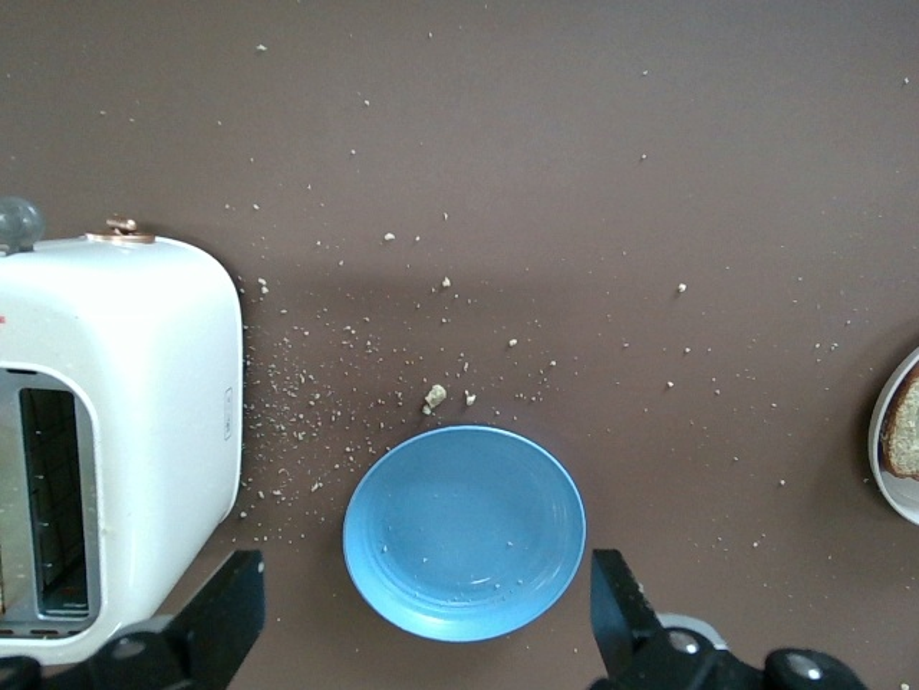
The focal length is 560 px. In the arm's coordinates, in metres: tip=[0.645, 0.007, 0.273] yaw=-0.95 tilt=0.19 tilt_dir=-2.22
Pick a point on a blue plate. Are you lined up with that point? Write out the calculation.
Blue plate: pixel (464, 523)
Where the gripper would land: (429, 336)
Gap right in the image ≈ 0.023 m
Gap up in the image ≈ -0.160 m
Image right, in the arm's axes = (cos(yaw), sin(yaw)) = (cos(-0.95), sin(-0.95)) = (0.582, -0.813)
Image up, in the arm's axes = (-sin(yaw), cos(yaw)) = (0.813, 0.582)
Move = gap right × image right + gap up × image up = 0.023 × (0.582, -0.813) + (-0.160) × (0.813, 0.582) = (-0.117, -0.112) m
New position = tip + move = (0.645, 0.007) + (-0.117, -0.112) = (0.528, -0.105) m
Length of the move = √((-0.117)² + (-0.112)²) = 0.162 m
Lined up (within 0.02 m)? 0.162 ≥ 0.02, so no
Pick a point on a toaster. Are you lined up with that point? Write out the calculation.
Toaster: pixel (122, 322)
Where the gripper would land: (429, 336)
Gap right in the image ≈ -0.145 m
Gap up in the image ≈ 0.050 m
Image right, in the arm's axes = (cos(yaw), sin(yaw)) = (cos(-0.95), sin(-0.95)) = (0.582, -0.813)
Image up, in the arm's axes = (-sin(yaw), cos(yaw)) = (0.813, 0.582)
Move = gap right × image right + gap up × image up = -0.145 × (0.582, -0.813) + 0.050 × (0.813, 0.582) = (-0.044, 0.147) m
New position = tip + move = (0.645, 0.007) + (-0.044, 0.147) = (0.601, 0.154) m
Length of the move = √((-0.044)² + 0.147²) = 0.153 m
Lined up (within 0.02 m)? 0.153 ≥ 0.02, so no
